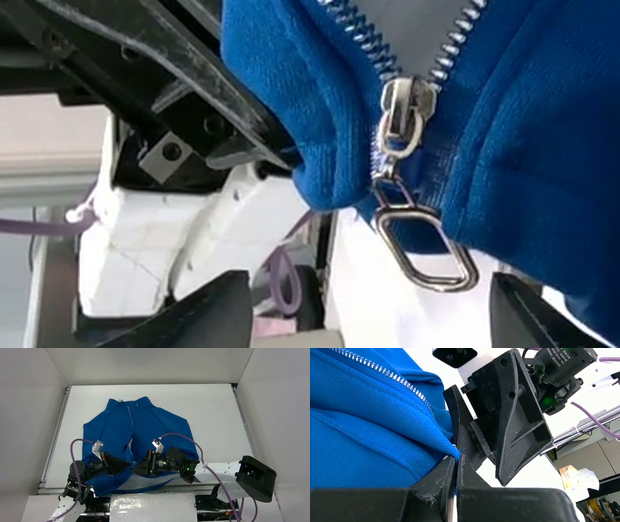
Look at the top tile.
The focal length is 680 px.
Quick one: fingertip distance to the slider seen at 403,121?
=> From the fingertips, the distance to the slider seen at 403,121 comes to 1.9 inches.
